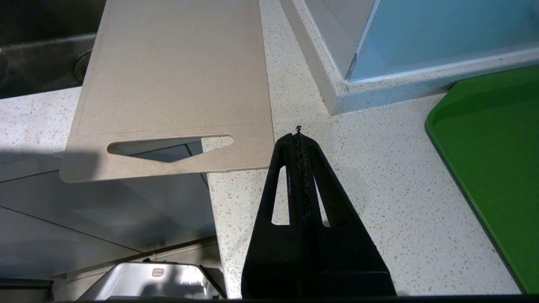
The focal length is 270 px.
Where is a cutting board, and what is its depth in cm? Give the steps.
Position in the image: (177, 71)
Edge pixels: (81, 92), (267, 78)
Size in the image = sqrt((267 - 81)^2 + (92 - 78)^2) = 187 px
True size: about 25.3 cm
Distance = focal length * true size / size in the image = 270 * 25.3 / 187 = 36.5 cm
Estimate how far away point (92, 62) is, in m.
0.391
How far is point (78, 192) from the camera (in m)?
0.420
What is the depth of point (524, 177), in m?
0.342
